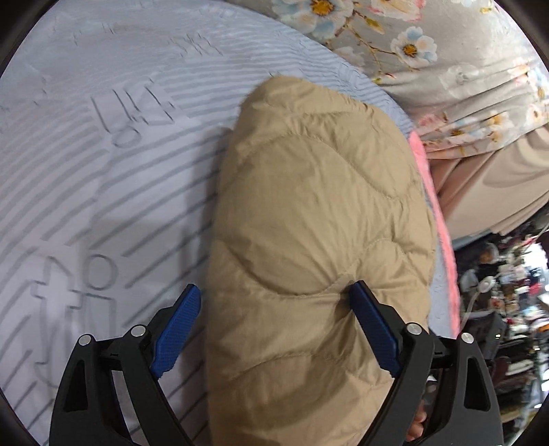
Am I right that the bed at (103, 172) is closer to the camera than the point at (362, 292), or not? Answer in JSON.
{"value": false}

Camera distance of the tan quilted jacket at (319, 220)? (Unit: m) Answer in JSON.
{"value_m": 0.103}

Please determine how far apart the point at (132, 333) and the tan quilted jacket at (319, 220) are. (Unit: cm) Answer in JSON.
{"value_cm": 9.9}

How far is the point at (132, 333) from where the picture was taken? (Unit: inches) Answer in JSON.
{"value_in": 2.4}

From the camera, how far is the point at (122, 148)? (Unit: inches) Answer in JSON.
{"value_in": 5.0}

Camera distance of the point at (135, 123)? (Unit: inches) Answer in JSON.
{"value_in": 5.5}

